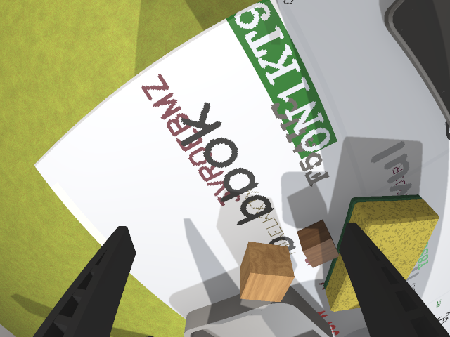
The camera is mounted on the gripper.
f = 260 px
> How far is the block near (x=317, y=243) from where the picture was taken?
0.166 metres, roughly.
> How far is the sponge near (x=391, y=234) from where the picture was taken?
0.151 metres, roughly.
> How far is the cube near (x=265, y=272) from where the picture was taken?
0.165 metres, roughly.
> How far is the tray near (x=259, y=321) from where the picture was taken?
0.240 metres, roughly.
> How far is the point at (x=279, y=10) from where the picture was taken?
0.121 metres, roughly.
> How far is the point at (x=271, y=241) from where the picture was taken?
0.191 metres, roughly.
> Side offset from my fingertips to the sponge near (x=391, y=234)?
Around 0.104 metres to the right.
